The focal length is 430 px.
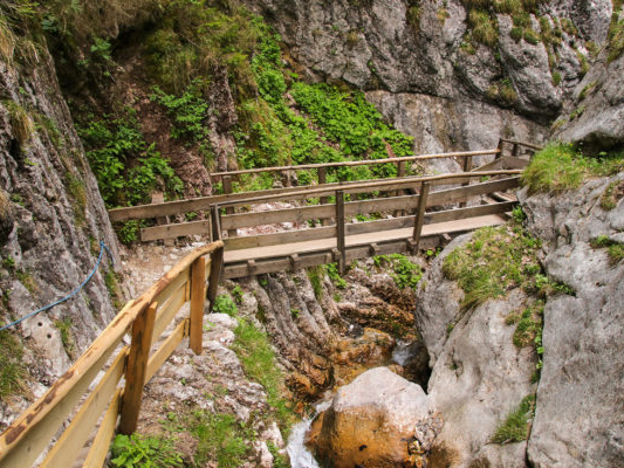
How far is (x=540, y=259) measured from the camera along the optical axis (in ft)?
20.5

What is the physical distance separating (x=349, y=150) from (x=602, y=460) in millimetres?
11152

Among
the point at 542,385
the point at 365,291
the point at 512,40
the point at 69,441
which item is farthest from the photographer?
the point at 512,40

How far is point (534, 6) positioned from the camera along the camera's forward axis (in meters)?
16.2

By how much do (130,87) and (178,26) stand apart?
6.66 feet

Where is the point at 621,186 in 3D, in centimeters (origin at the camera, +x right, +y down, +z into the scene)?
(418, -64, 576)

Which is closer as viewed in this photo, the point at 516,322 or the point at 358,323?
the point at 516,322

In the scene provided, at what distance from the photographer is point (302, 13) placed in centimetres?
1539

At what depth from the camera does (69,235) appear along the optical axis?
5303 millimetres

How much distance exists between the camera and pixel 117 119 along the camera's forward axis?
858 cm

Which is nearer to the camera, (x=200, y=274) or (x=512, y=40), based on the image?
(x=200, y=274)

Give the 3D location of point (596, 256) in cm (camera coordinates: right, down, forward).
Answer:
(347, 28, 521)

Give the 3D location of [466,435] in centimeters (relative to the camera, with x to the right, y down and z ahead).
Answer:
(177, 231, 490)

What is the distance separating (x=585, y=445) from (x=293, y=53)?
574 inches

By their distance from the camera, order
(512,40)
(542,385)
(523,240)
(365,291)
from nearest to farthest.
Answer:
(542,385) < (523,240) < (365,291) < (512,40)

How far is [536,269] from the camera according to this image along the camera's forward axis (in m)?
6.07

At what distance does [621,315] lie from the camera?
4.29m

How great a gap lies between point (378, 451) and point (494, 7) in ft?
54.3

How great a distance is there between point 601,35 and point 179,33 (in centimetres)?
1643

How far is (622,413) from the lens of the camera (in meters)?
3.69

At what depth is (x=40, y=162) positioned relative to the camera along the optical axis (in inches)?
201

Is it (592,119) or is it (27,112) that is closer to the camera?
(27,112)

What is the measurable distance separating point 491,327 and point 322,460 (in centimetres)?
291
